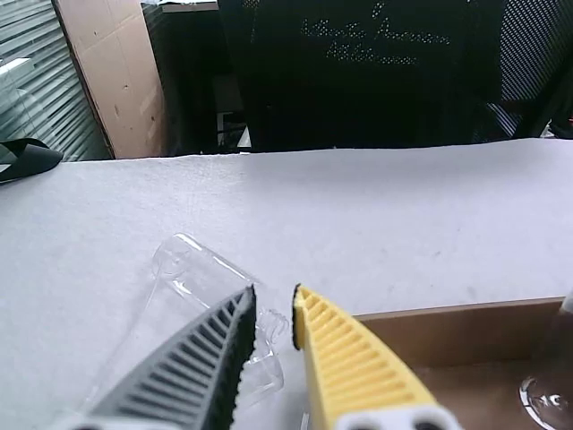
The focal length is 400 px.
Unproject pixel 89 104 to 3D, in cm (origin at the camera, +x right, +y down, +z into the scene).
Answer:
(-40.5, -22.8, 83.1)

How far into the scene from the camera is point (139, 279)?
0.316 meters

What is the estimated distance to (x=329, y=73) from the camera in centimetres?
49.8

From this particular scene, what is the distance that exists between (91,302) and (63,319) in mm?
21

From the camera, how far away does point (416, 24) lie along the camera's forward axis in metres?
0.445

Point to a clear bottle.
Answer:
[192, 287]

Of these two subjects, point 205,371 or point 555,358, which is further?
point 555,358

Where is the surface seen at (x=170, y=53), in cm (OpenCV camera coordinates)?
(-36.1, -50.2, 125.3)

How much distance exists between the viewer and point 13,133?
772mm

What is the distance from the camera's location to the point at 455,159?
1.432 feet

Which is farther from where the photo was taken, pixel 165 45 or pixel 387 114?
pixel 165 45

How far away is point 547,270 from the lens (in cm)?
30.7

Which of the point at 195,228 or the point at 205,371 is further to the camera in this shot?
the point at 195,228

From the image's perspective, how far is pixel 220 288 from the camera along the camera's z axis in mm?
305

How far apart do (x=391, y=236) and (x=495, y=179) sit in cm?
14.4

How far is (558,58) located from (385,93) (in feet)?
0.669

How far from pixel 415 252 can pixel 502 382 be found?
0.116 m

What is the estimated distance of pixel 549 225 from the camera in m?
0.347
